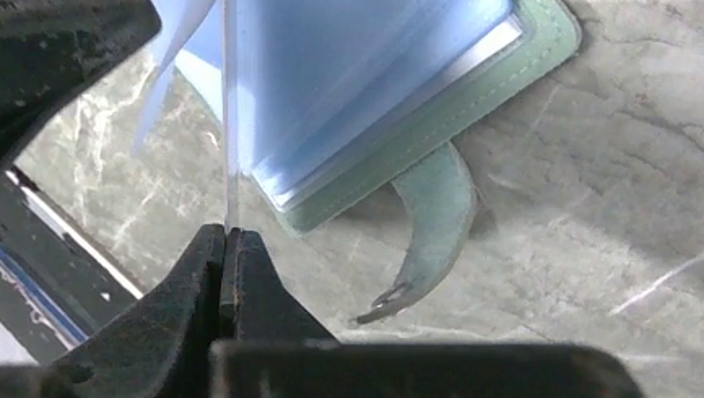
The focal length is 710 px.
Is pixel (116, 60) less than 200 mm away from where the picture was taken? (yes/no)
yes

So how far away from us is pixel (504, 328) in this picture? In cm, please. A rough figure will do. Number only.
19

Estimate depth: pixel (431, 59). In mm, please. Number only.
160

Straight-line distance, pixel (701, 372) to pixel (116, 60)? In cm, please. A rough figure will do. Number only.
14

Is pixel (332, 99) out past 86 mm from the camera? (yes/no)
yes

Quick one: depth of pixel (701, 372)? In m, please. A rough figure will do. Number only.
0.16

